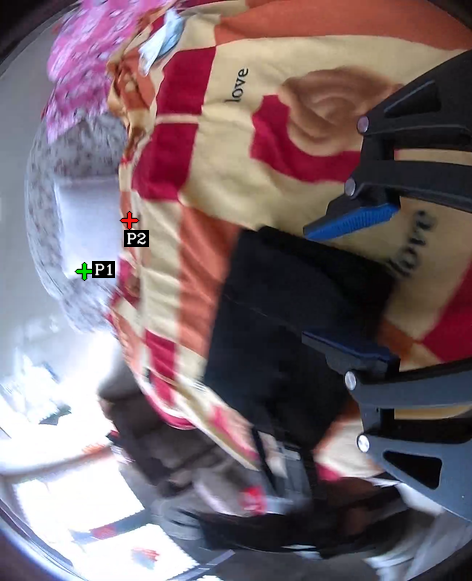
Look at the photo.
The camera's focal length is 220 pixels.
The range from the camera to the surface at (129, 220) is 514 mm.
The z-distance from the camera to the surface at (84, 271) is 724 mm.
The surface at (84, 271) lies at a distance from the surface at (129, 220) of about 422 mm.
